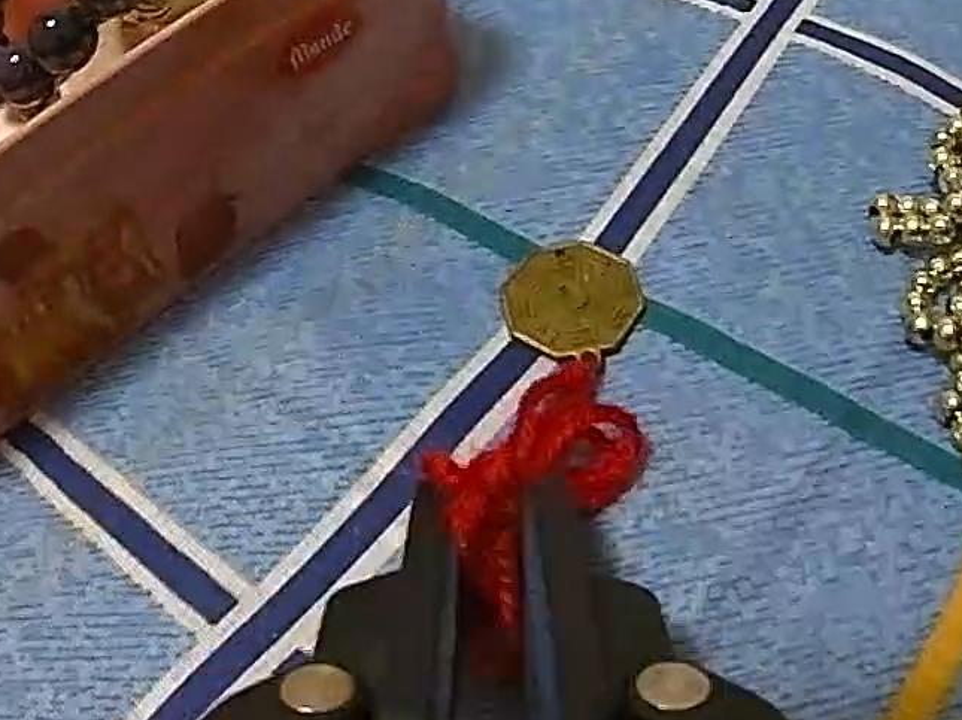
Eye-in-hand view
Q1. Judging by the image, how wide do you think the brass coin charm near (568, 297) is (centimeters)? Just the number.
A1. 2.3

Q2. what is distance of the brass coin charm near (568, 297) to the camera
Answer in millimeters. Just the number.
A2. 149

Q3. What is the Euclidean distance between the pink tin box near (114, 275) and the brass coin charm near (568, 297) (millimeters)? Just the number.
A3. 75

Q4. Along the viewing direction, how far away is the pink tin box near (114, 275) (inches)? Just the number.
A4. 5.6

